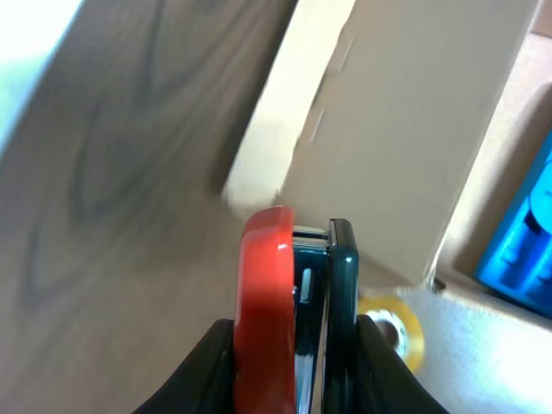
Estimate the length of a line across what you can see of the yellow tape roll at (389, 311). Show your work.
Actual span ≈ 5.1 cm
Opposite edges: (372, 297), (423, 354)
Apparent span = √((423 − 372)² + (354 − 297)²) = 76 px
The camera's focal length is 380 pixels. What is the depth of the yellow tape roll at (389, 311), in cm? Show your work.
Distance = focal length × actual span / apparent span = 380 × 5.1 / 76 = 25.5 cm
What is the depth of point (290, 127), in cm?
26.9
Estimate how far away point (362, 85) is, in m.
0.232
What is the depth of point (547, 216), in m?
0.226
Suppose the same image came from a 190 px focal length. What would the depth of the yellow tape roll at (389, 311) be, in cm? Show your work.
Distance = focal length × actual span / apparent span = 190 × 5.1 / 76 = 12.7 cm
